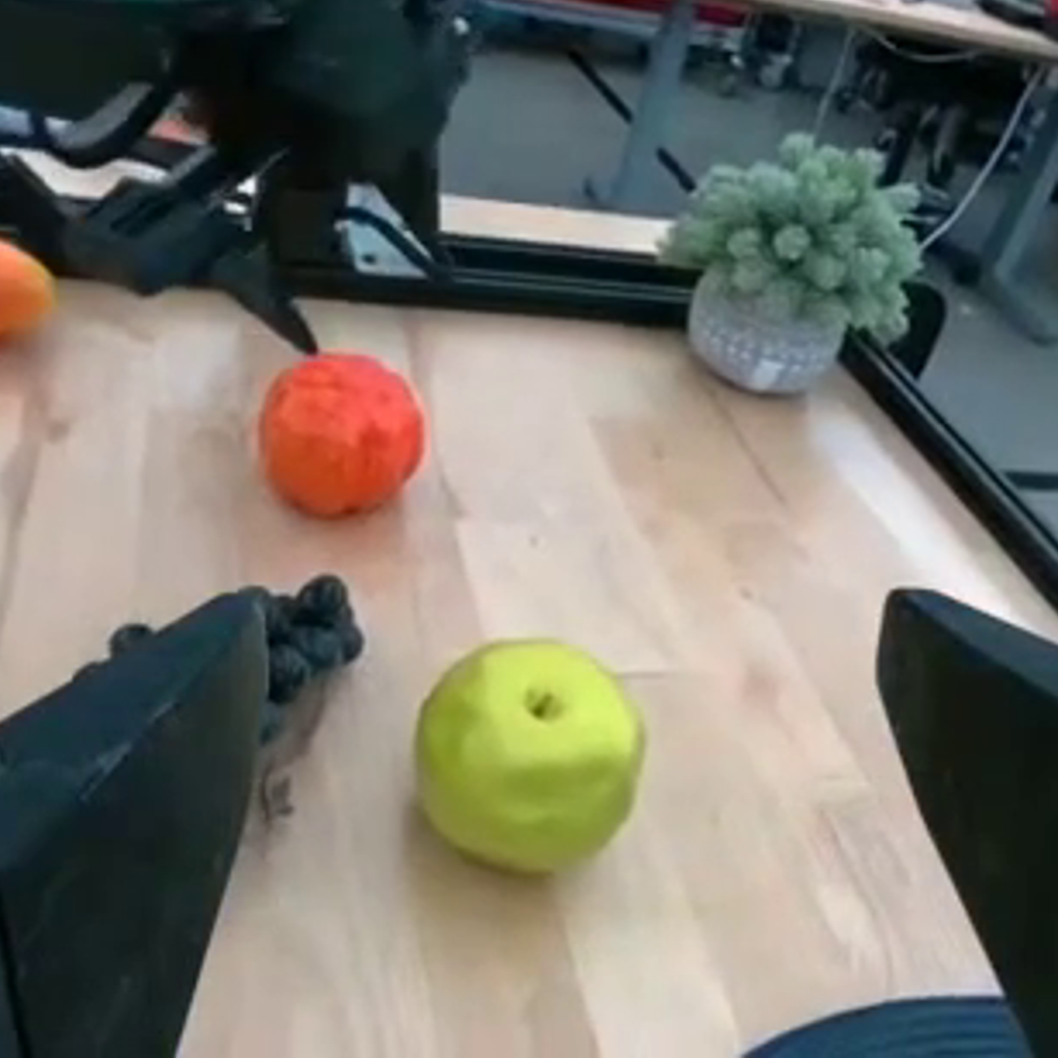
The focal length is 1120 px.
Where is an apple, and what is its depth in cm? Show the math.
Pixel: (532, 718)
Edge pixels: (529, 642), (529, 870)
Apparent size = 870 - 642 = 228 px
Actual size ≈ 7.0 cm
Depth = focal length × actual size / apparent size = 1120 × 7.0 / 228 = 34.4 cm
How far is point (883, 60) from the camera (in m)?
3.003
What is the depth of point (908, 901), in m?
0.386
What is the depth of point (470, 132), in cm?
331.9
